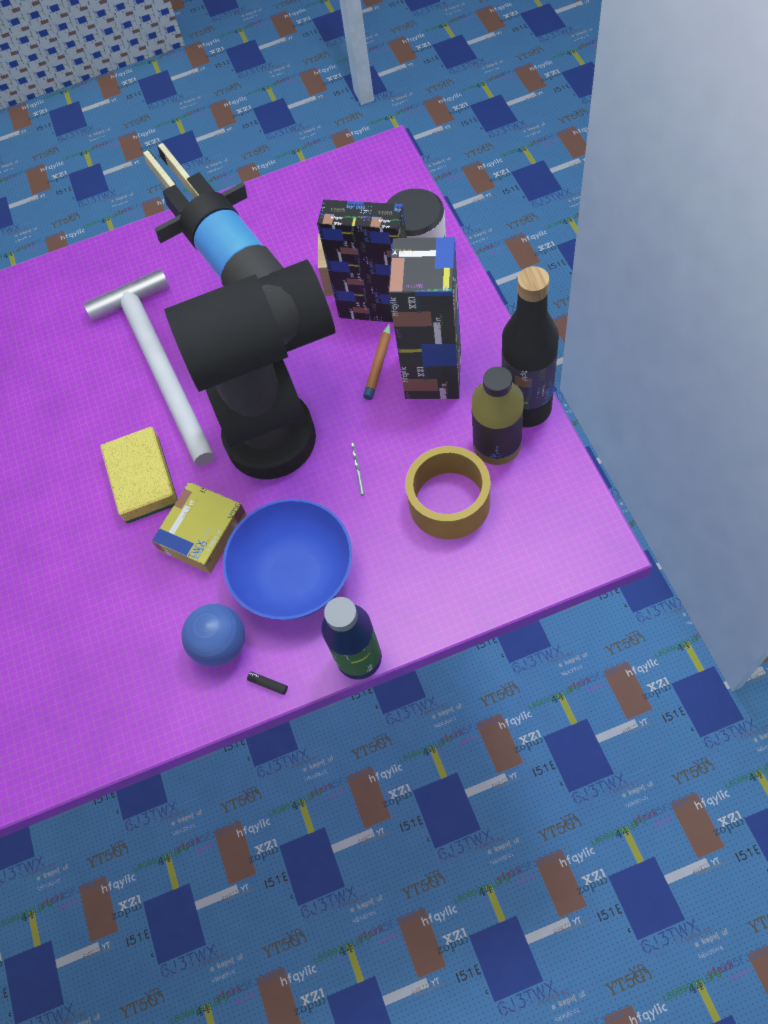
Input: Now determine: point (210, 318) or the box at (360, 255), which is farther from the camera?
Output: The box at (360, 255)
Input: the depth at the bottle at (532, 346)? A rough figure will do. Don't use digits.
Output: One hundred centimetres
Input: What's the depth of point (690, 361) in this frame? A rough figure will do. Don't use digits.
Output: One hundred forty-nine centimetres
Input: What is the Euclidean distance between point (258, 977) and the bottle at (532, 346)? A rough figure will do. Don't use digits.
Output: One hundred thirty centimetres
